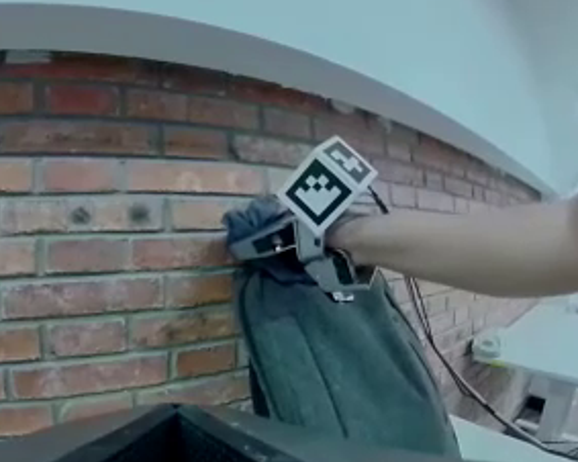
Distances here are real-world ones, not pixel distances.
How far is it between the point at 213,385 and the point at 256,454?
44.0 centimetres

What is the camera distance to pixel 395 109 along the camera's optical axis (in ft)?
2.192

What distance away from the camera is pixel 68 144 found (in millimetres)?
341

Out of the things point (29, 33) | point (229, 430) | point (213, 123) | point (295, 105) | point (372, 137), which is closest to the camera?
point (229, 430)

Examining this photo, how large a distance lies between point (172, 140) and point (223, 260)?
0.206 metres

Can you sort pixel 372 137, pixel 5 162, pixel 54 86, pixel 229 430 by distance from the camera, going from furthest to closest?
pixel 372 137 > pixel 54 86 > pixel 5 162 > pixel 229 430

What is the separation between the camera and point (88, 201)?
355 millimetres

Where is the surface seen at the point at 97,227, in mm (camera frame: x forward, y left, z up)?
(360, 254, 8)

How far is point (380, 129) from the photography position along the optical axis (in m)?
0.774

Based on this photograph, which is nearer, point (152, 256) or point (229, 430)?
point (229, 430)

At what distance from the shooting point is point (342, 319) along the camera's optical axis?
43.4 centimetres

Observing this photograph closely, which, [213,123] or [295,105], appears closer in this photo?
[213,123]

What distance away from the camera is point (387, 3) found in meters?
0.577

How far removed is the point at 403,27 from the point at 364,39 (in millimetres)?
163

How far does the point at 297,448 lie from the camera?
0.078 meters

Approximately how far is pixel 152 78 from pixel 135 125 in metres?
0.087

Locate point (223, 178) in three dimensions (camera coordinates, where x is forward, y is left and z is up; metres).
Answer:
(0.492, 0.102, 0.085)

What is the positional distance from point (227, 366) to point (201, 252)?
19.6 centimetres

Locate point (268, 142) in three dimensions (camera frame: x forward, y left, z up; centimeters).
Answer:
(55.5, 3.2, 15.8)

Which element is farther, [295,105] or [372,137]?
[372,137]

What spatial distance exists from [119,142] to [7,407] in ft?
1.376

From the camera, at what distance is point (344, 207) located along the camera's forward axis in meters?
0.326

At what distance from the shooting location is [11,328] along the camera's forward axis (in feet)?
0.892
